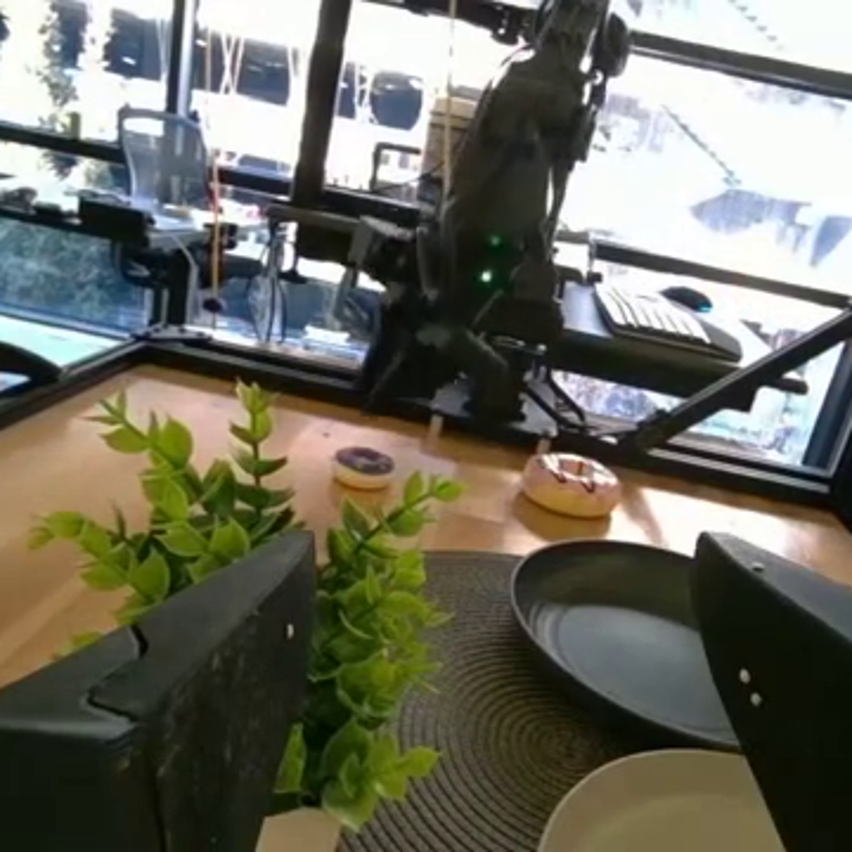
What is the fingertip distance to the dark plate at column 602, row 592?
about 40.4 cm

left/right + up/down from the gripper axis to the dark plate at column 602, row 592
right: 9.2 cm, then down: 20.9 cm

